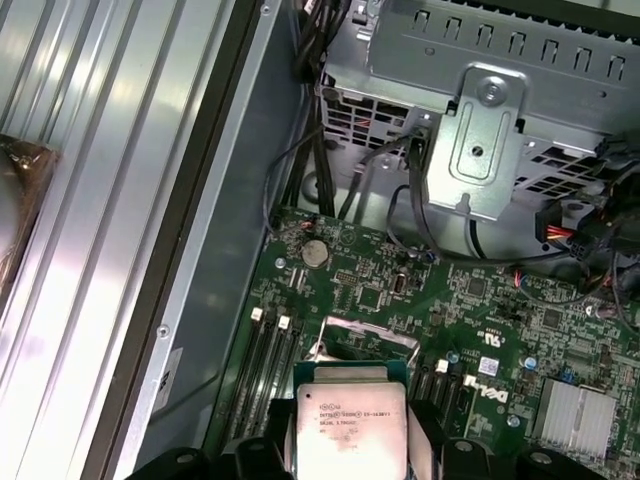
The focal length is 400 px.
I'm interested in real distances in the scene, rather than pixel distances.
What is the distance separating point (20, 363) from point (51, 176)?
162mm

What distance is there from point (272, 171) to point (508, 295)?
0.639ft

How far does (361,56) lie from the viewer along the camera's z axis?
232mm

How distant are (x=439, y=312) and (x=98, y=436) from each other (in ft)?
0.743

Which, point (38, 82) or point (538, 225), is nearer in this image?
point (538, 225)

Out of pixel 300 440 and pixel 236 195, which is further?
pixel 236 195

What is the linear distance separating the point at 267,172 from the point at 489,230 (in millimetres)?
179

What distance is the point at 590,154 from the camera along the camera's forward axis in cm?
22.3

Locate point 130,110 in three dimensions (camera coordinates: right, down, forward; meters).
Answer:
(-0.168, -0.119, 0.347)

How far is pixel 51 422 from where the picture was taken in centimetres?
32.5

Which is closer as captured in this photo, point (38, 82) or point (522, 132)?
point (522, 132)

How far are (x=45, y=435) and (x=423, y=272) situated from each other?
0.336 meters

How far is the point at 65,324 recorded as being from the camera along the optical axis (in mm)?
332

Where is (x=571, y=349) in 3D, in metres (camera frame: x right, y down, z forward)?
(0.184, 0.076, 0.286)

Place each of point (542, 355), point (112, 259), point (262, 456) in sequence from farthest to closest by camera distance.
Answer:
point (112, 259) → point (542, 355) → point (262, 456)

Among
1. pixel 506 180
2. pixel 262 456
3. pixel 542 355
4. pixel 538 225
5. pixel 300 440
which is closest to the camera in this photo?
pixel 262 456

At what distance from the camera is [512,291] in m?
0.293

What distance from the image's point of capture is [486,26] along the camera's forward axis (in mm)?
229

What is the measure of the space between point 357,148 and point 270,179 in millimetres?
82

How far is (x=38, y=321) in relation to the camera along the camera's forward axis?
1.094 feet

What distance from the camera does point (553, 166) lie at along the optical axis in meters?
0.253

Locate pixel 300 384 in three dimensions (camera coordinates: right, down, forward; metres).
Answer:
(-0.007, 0.051, 0.146)

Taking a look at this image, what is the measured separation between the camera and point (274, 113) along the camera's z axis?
240mm
